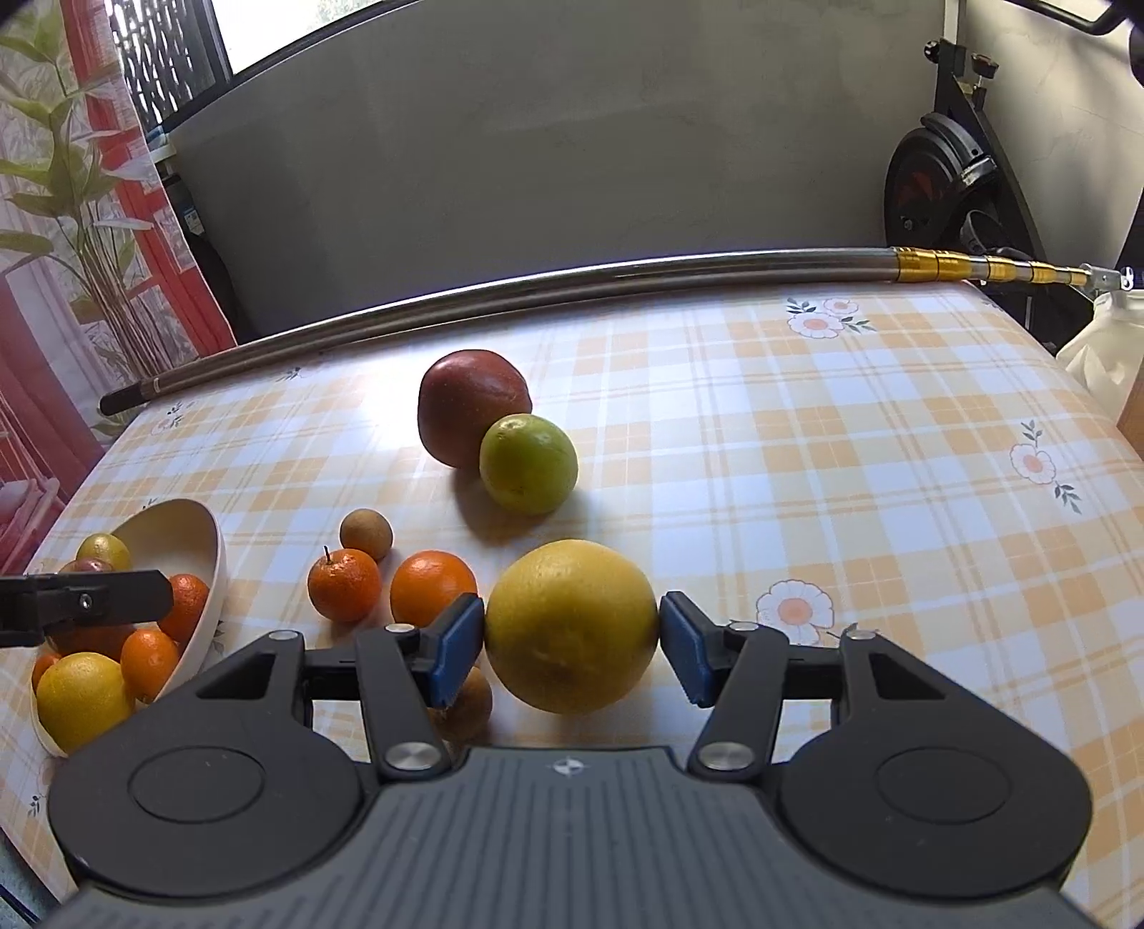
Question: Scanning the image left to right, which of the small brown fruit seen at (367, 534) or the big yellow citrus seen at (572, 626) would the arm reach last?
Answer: the big yellow citrus

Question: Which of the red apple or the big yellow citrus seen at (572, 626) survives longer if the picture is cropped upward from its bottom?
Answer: the red apple

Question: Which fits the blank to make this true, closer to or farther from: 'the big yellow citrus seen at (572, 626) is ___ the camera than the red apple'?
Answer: closer to

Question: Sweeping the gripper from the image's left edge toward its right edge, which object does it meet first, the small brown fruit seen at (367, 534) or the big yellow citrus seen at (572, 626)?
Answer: the small brown fruit

